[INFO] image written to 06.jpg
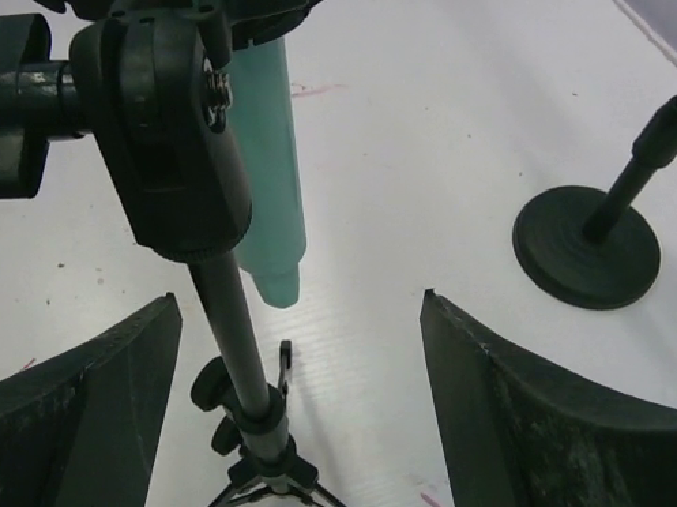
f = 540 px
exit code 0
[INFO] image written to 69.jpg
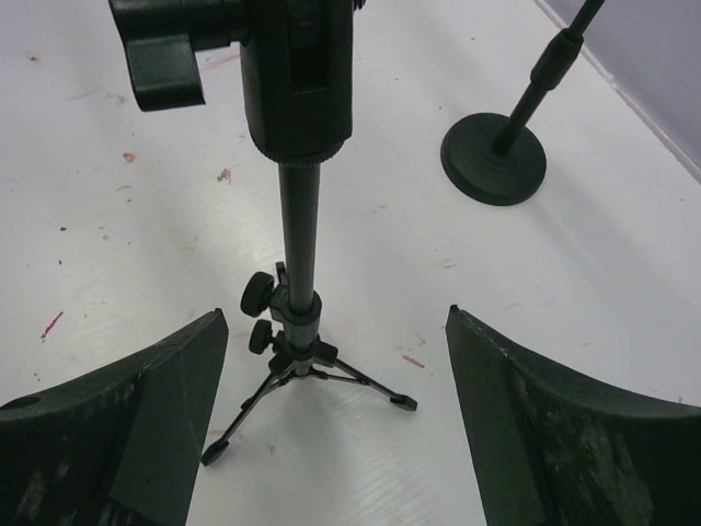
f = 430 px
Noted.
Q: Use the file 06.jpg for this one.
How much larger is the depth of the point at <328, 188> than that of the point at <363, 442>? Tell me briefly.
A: Depth difference is 4.4 in.
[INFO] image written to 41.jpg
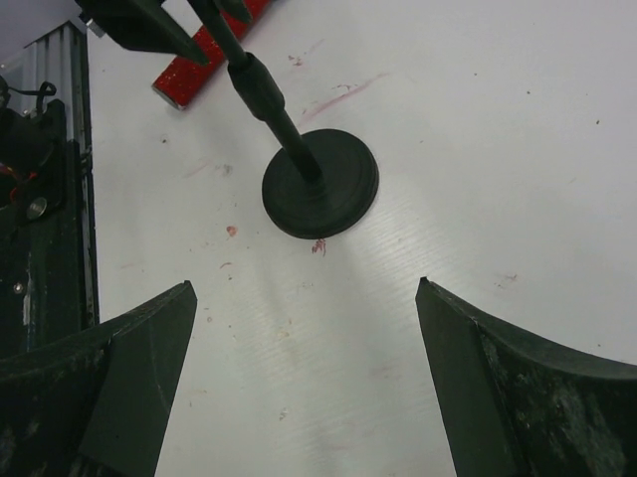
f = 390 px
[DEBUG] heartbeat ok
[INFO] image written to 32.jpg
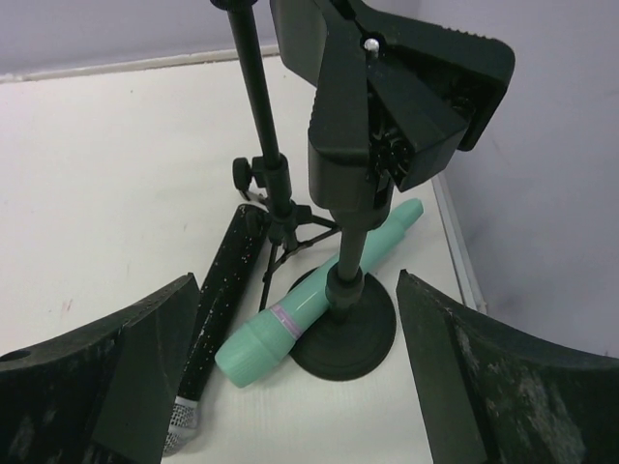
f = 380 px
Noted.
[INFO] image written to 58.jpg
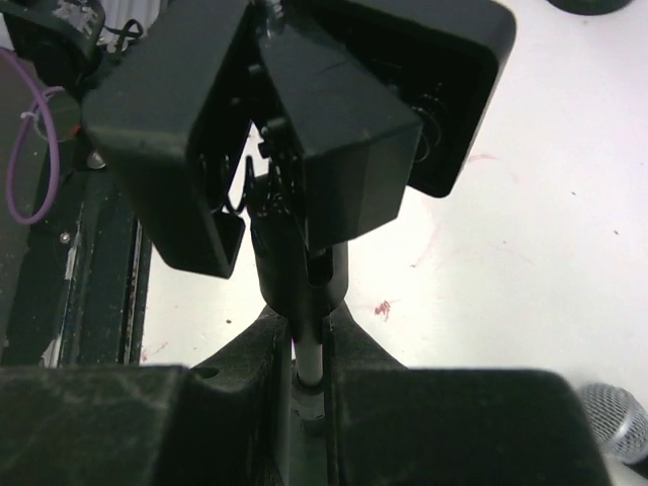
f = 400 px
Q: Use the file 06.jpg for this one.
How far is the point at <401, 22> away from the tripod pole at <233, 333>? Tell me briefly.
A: About 21.2 in apart.
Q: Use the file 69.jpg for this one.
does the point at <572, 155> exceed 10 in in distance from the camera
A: Yes
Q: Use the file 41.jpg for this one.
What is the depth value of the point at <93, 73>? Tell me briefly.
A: That's 22.2 in.
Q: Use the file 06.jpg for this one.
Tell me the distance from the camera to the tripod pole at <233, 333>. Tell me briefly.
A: It's roughly 5.4 in from the lens.
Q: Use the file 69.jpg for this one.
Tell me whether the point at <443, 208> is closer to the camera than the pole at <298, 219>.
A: No
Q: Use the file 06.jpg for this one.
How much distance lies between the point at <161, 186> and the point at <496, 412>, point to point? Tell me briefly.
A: Somewhere around 2.7 in.
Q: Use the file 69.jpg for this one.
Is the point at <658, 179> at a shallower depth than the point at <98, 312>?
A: No
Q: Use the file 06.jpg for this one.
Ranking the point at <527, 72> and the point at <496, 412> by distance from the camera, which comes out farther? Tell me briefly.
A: The point at <527, 72> is the farther one.
